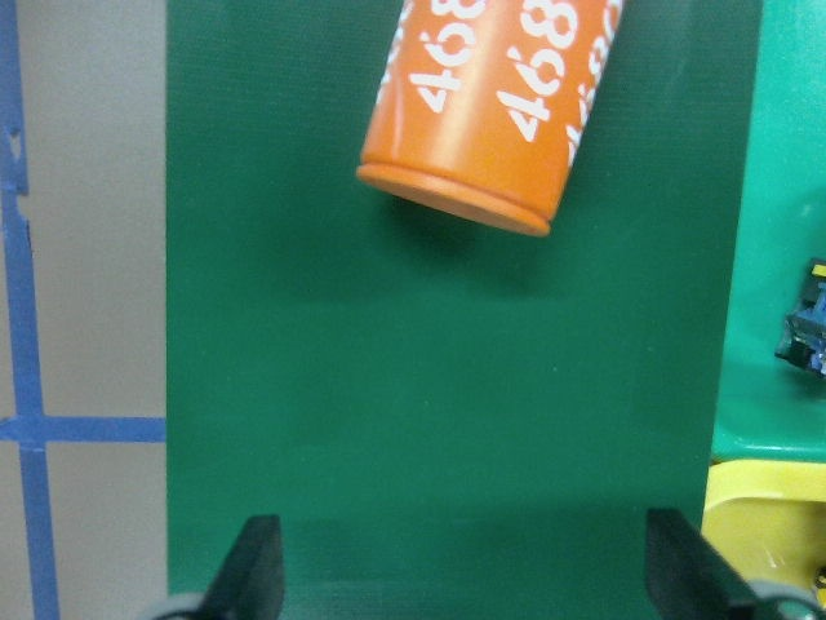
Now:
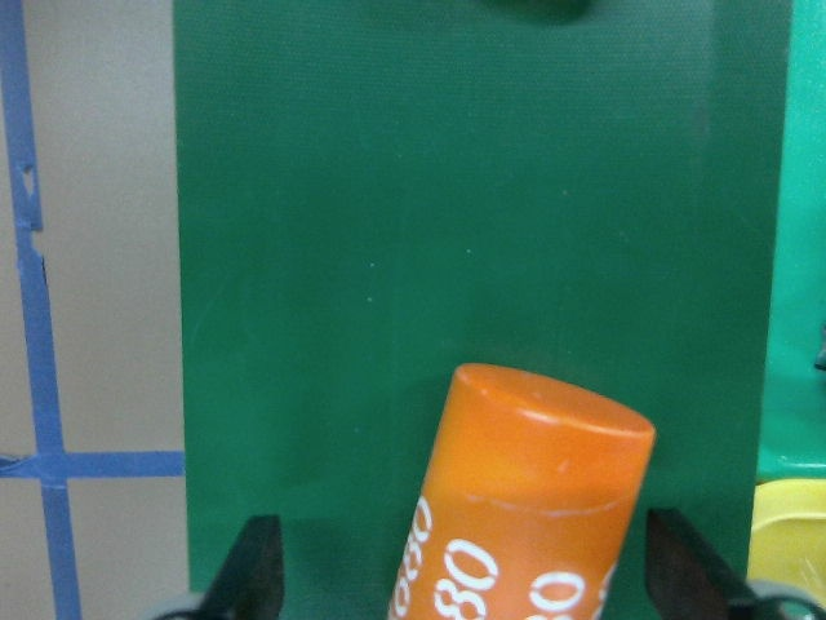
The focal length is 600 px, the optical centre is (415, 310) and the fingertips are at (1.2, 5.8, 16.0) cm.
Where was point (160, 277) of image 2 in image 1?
[145, 246]
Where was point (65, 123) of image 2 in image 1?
[54, 89]
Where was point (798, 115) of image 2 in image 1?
[767, 108]
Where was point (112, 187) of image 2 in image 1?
[100, 155]
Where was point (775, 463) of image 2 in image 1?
[732, 444]
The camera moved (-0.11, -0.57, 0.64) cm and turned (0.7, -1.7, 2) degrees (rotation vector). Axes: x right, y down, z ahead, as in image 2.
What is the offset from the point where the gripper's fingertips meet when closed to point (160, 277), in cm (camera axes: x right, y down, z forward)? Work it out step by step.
Same point in image 1: (145, 246)
Lens distortion: small
Corrected for the turn = (145, 246) rotated by (-0.7, 1.7, -2) degrees = (165, 263)
Shift in y = 263 − 277 = -14 px
Pixels from centre = 263 − 310 = -47 px
Depth = (focal length × move down − pixels from centre × move ahead) / shift = (600 × (-0.57) − (-47) × 0.64) / (-14) = (-342 − (-30.08)) / (-14) = -311.92 / (-14) = 22.3 cm
Right of the camera = (x − centre x) × depth / focal length = (160 − 415) × 22.3 / 600 = -9.5 cm
Down from the camera = (y − centre y) × depth / focal length = (277 − 310) × 22.3 / 600 = -1.2 cm
From the fingertips = (right, down, depth) − fingertips = (-9.5, -1.2, 22.3) − (1.2, 5.8, 16.0) = (-10.7, -7.0, 6.3) cm
Would the fingertips close on that exact spot? no
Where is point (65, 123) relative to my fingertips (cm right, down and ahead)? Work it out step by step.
Same point in image 1: (54, 89)
Lens distortion: small
Corrected for the turn = (54, 89) rotated by (-0.7, 1.7, -2) degrees = (72, 113)
Shift in y = 113 − 123 = -10 px
Pixels from centre = 113 − 310 = -197 px
Depth = (focal length × move down − pixels from centre × move ahead) / shift = (600 × (-0.57) − (-197) × 0.64) / (-10) = (-342 − (-126.08)) / (-10) = -215.92 / (-10) = 21.6 cm
Right of the camera = (x − centre x) × depth / focal length = (65 − 415) × 21.6 / 600 = -12.6 cm
Down from the camera = (y − centre y) × depth / focal length = (123 − 310) × 21.6 / 600 = -6.7 cm
From the fingertips = (right, down, depth) − fingertips = (-12.6, -6.7, 21.6) − (1.2, 5.8, 16.0) = (-13.8, -12.5, 5.6) cm
Would the fingertips close on that exact spot? no
